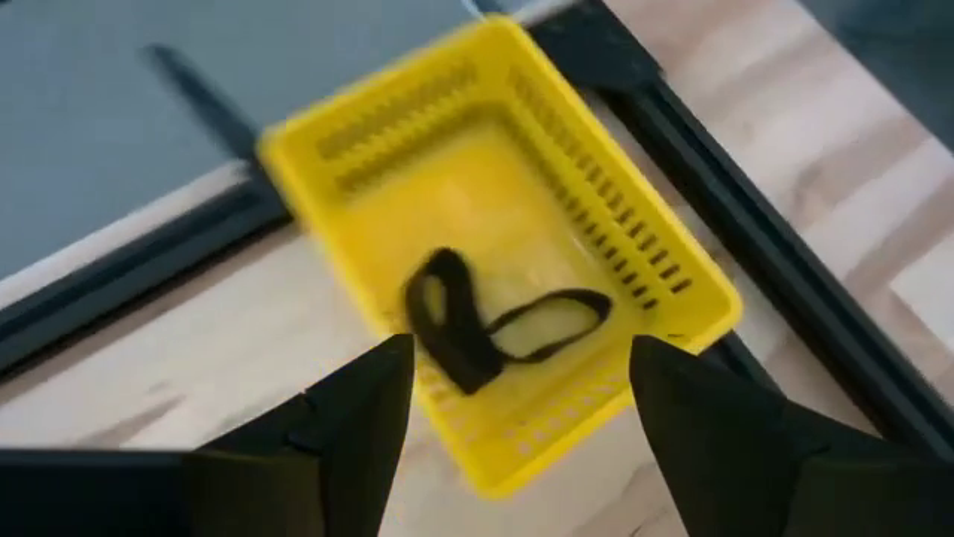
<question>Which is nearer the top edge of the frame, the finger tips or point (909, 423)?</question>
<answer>the finger tips</answer>
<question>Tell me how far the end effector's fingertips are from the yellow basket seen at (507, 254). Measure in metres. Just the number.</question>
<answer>0.124</answer>
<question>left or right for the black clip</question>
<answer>left</answer>
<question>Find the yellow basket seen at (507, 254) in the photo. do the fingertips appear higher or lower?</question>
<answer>lower</answer>
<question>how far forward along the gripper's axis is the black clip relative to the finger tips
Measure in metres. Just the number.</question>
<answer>0.088</answer>
